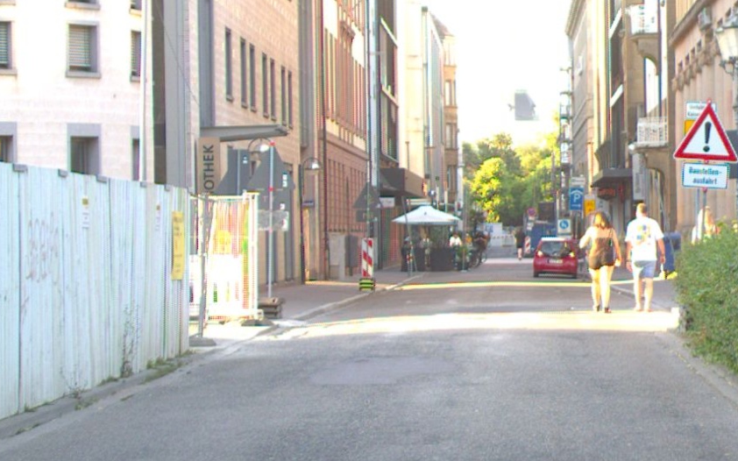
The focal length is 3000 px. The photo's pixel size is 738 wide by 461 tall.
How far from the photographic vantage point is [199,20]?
195ft

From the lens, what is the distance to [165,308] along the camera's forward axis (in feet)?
103

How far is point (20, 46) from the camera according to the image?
172 feet

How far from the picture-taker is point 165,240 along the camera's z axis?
31510 millimetres

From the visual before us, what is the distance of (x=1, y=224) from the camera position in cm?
2276

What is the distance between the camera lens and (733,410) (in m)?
24.3

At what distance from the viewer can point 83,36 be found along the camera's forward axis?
5304 cm

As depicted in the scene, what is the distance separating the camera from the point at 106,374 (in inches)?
1085

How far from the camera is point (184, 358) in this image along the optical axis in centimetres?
3290
